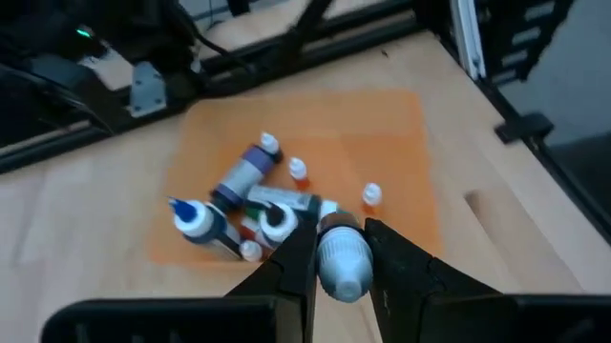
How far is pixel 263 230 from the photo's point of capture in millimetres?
266

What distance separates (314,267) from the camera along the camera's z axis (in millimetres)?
80

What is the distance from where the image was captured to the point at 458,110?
0.372m

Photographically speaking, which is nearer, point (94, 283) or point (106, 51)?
point (106, 51)

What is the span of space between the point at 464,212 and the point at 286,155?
0.205 metres

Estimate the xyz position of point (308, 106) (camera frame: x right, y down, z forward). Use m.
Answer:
(0.001, -0.089, 0.398)

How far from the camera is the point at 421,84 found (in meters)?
0.400

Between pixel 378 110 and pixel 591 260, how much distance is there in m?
0.251

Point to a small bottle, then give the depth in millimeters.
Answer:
(343, 267), 81 millimeters

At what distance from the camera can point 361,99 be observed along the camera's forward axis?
38.9cm

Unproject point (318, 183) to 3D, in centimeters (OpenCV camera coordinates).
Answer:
(1.2, 1.0, 35.3)

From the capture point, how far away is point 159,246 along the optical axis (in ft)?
1.126

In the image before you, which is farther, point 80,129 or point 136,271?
point 80,129

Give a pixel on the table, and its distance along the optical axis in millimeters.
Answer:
[86, 210], 381 millimeters

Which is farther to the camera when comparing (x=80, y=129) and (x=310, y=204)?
(x=80, y=129)

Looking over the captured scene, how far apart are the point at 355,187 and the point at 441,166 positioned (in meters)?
0.097

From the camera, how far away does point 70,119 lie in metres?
0.250

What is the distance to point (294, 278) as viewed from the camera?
0.065 meters

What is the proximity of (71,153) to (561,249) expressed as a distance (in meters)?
0.594

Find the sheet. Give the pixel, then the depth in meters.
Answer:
(410, 143), 0.359 meters
